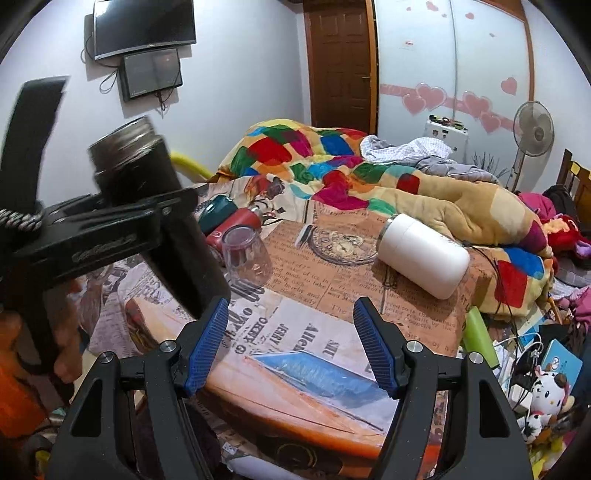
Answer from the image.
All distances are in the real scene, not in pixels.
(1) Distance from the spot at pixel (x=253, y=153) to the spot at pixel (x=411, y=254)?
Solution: 28.1 inches
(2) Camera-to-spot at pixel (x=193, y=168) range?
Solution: 55.7 inches
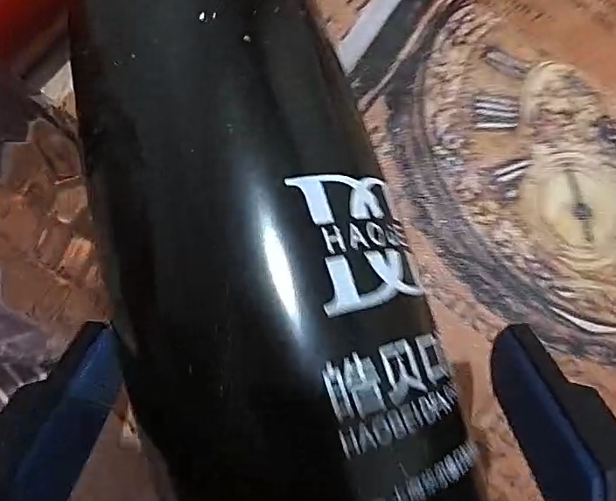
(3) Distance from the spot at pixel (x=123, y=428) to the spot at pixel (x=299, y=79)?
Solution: 4.6 inches
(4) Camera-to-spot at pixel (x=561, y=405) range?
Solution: 3.2 inches
